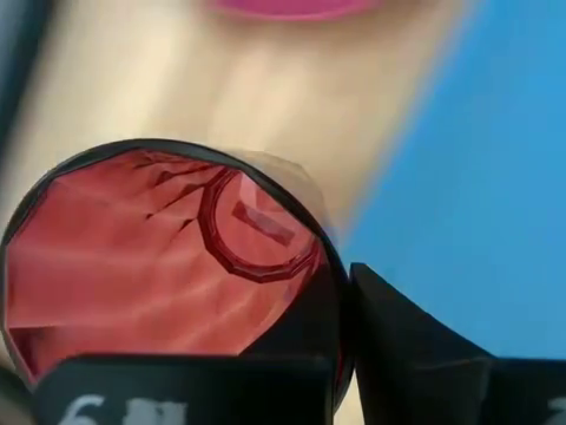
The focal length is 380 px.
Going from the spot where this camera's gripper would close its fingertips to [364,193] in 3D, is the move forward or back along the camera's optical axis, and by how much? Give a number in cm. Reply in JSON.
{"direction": "forward", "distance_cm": 15.9}

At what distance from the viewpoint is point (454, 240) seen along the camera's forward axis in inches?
9.96

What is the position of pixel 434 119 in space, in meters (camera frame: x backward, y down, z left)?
(-0.248, -0.061, -0.101)

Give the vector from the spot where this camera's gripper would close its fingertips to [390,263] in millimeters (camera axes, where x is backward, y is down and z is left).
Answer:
(-157, 16, -60)

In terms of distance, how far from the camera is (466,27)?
0.778 ft

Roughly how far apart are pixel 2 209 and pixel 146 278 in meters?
0.277

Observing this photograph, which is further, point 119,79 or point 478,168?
point 119,79

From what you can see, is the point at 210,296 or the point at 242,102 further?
the point at 242,102

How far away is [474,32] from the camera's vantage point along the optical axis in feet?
0.772

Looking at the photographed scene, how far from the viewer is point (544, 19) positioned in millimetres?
228

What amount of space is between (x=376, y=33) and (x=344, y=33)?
22 millimetres

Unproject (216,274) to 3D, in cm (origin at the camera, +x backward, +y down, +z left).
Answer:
(-14.9, 2.4, 2.5)

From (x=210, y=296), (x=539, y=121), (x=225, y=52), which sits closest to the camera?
(x=210, y=296)

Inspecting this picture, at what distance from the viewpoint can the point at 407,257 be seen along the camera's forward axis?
0.859ft

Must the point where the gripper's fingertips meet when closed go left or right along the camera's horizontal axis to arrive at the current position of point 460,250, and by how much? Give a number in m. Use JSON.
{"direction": "right", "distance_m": 0.104}

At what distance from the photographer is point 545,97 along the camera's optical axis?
0.231m

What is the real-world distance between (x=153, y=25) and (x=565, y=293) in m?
0.354

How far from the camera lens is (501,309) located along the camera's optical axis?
249mm

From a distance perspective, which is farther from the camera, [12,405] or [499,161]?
[12,405]

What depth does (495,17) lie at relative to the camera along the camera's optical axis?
0.232m

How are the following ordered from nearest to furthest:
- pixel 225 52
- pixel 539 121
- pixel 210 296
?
pixel 210 296 → pixel 539 121 → pixel 225 52

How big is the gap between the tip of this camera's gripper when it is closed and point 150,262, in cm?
7.3

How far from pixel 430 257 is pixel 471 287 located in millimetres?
33

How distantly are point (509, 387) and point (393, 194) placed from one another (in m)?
0.233

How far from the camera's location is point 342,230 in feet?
0.889

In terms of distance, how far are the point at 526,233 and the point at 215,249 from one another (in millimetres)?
207

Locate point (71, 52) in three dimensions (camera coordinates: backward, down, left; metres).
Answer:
(-0.316, -0.128, 0.170)
